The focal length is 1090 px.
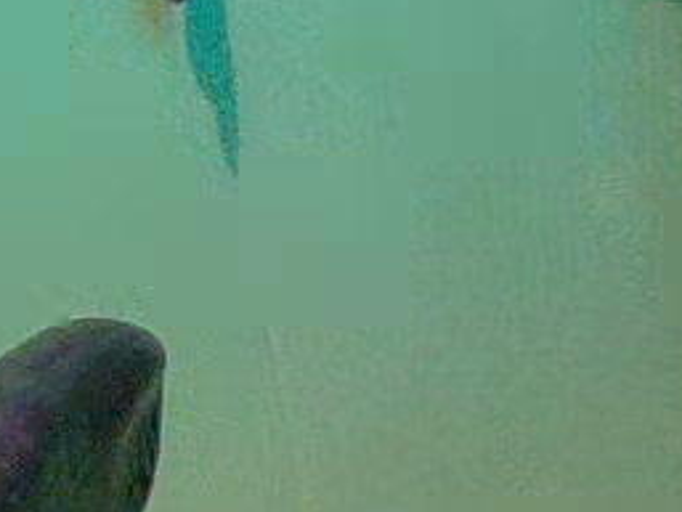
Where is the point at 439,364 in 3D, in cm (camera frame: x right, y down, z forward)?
(2.1, 2.3, 23.3)

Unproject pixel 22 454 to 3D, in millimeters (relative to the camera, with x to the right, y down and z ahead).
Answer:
(-21, 13, 72)

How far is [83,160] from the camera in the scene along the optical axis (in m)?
0.199

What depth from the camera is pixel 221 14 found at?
19.4 cm

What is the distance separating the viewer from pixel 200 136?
0.662 ft

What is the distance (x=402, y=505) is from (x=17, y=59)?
12.7 cm

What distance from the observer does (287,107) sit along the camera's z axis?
8.01 inches

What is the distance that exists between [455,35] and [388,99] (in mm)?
17

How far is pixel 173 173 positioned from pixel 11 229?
3.1 centimetres

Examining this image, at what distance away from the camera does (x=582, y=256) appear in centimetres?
23.1

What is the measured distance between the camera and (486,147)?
21.6 cm

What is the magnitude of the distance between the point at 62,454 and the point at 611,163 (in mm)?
169

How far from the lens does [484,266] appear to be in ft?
0.743

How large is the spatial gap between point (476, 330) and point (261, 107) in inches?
2.69

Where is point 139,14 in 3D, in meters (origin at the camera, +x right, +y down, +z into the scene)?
(-0.035, -0.042, 0.191)

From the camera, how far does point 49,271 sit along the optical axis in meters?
0.206

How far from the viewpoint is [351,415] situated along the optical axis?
233 millimetres

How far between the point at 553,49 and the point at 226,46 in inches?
2.50
